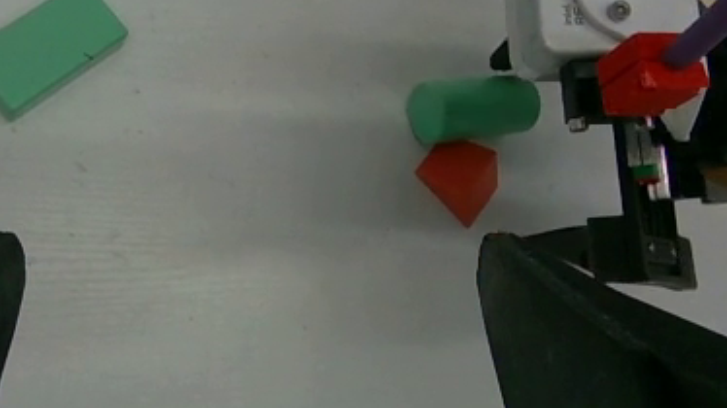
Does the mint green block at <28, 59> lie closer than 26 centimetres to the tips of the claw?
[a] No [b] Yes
b
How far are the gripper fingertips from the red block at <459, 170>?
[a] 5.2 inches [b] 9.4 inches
b
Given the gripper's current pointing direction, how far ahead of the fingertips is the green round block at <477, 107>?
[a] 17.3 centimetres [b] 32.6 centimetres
a
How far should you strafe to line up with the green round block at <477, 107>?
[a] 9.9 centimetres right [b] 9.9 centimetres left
a
